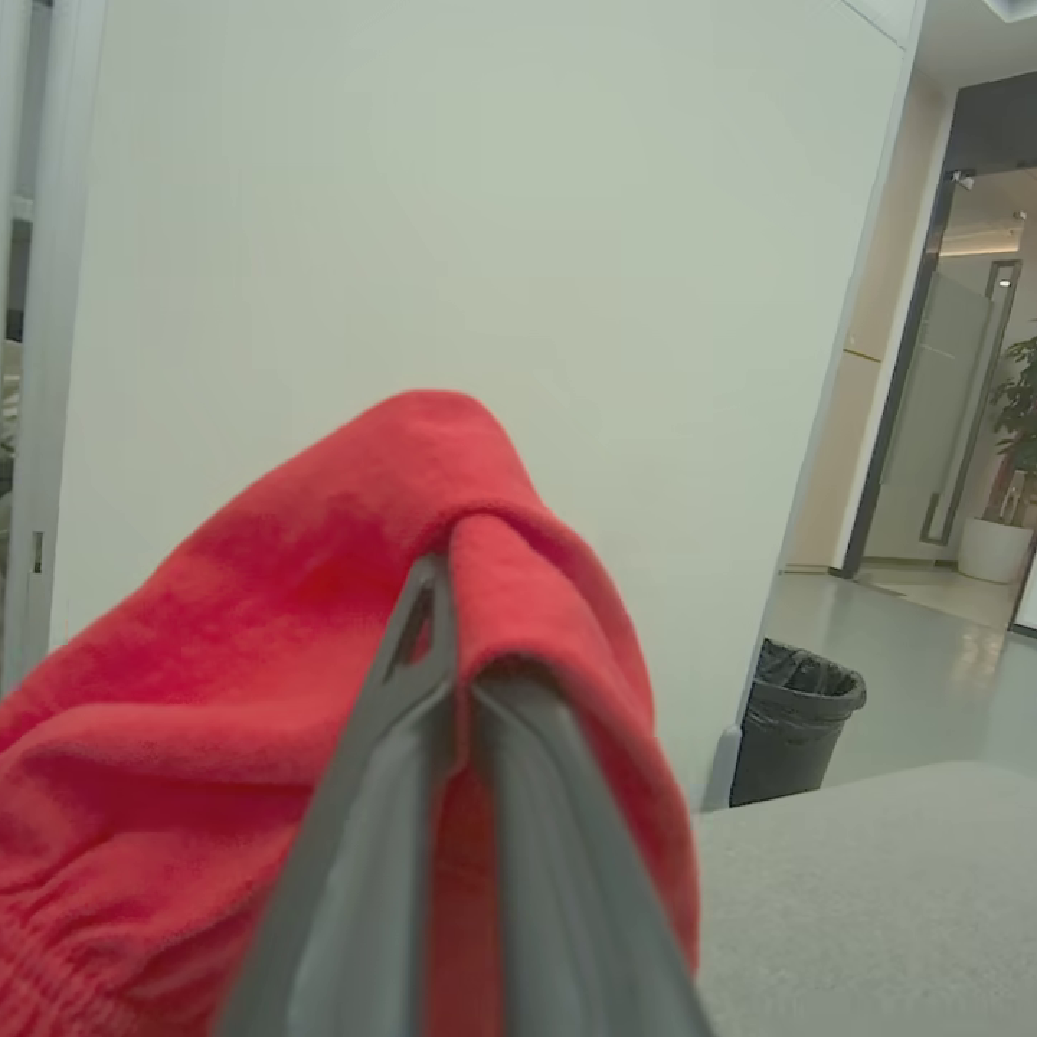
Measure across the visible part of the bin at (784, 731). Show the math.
Actual size ≈ 15.5 cm
Edges: (742, 720), (836, 745)
Size in the image = sqrt((836 - 742)^2 + (745 - 720)^2) = 97 px
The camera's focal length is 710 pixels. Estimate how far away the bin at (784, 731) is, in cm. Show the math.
Distance from the camera = focal length * actual size / size in the image = 710 * 15.5 / 97 = 113.5 cm
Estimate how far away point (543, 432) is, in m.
0.803
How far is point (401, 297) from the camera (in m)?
0.687
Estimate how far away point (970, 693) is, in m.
2.309
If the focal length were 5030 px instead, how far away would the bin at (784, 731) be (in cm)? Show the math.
Distance from the camera = focal length * actual size / size in the image = 5030 * 15.5 / 97 = 803.8 cm
